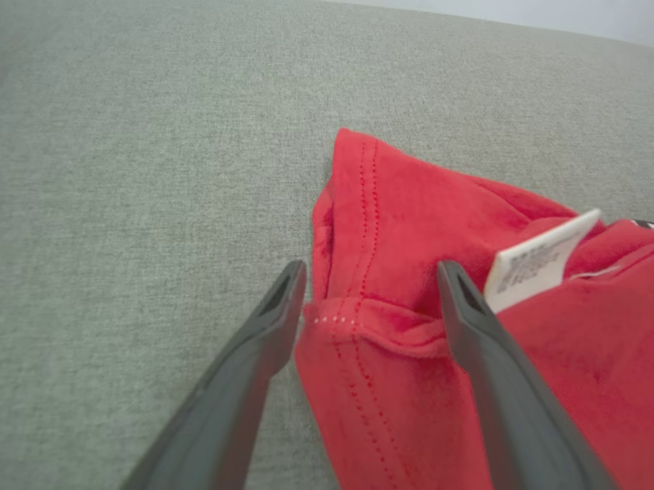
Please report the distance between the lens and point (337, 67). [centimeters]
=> 19.2 cm
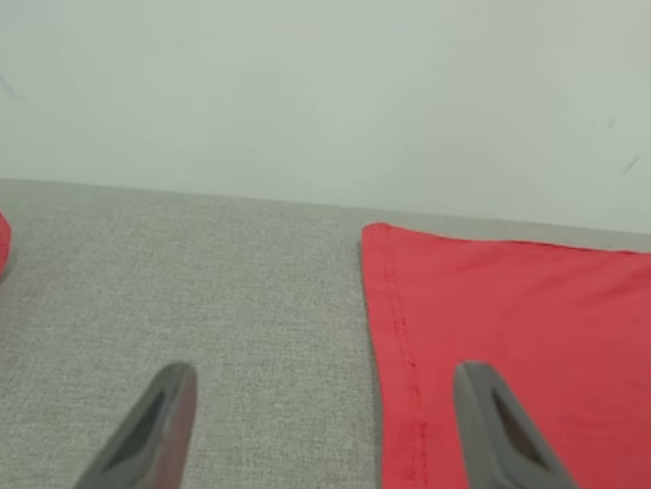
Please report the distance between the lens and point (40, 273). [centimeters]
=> 31.4 cm
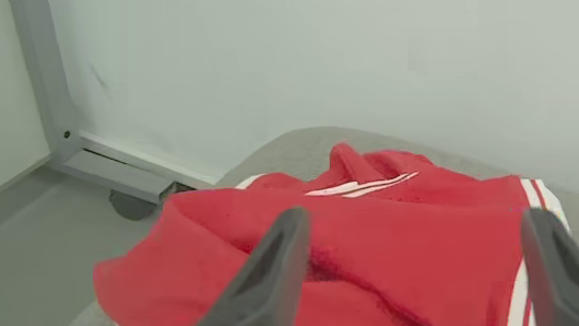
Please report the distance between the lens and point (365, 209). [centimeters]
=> 25.4 cm
